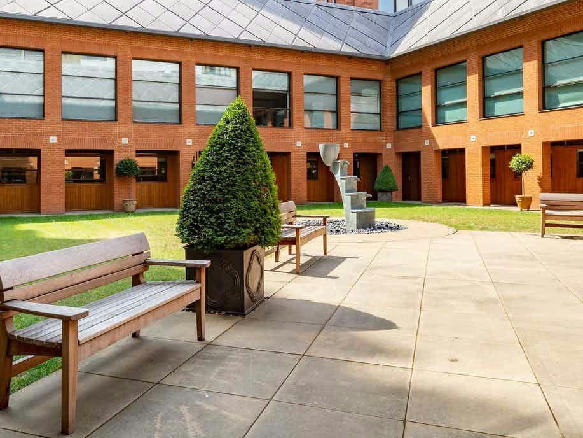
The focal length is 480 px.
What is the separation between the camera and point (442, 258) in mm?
7964

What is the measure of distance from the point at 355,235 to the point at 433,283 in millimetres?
4797

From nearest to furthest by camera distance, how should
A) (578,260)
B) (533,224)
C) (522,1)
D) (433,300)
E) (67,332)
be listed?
(67,332)
(433,300)
(578,260)
(533,224)
(522,1)

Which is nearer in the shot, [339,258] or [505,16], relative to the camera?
[339,258]

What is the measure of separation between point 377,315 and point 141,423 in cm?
266

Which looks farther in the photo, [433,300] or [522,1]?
[522,1]

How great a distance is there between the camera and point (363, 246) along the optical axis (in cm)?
949

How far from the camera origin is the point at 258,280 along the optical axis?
536cm

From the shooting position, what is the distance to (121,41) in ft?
67.2

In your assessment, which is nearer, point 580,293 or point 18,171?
point 580,293

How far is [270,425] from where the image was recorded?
276 centimetres

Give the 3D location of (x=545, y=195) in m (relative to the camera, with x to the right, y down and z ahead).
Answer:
(6.00, -0.55, 10.87)

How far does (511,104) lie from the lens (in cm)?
1934

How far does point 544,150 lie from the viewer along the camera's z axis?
59.7 ft

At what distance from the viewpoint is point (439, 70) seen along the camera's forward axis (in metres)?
22.5

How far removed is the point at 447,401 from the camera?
300 centimetres

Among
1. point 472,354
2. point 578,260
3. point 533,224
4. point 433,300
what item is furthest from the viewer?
point 533,224

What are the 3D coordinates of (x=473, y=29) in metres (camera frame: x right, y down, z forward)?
(7.70, -7.97, 19.35)

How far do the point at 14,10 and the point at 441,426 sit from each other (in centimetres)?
2184

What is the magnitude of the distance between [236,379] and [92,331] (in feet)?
3.34

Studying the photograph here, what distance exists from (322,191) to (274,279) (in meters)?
18.6

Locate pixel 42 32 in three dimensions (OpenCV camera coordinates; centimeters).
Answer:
(-988, -748, 1941)

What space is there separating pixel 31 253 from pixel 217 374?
683 cm
